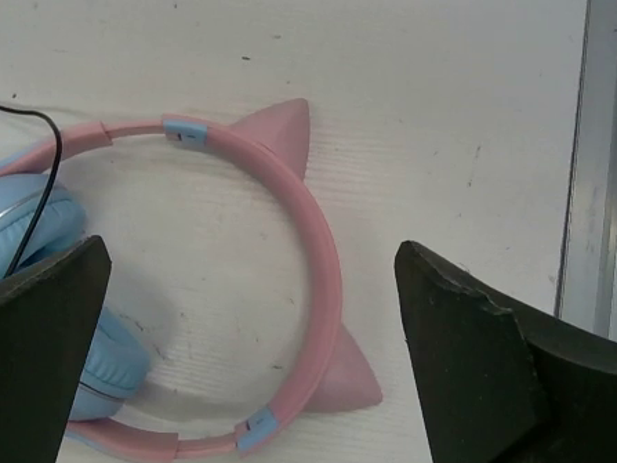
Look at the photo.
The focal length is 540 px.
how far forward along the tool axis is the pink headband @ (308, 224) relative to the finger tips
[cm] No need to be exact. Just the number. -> 8
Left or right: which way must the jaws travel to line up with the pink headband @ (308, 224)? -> right
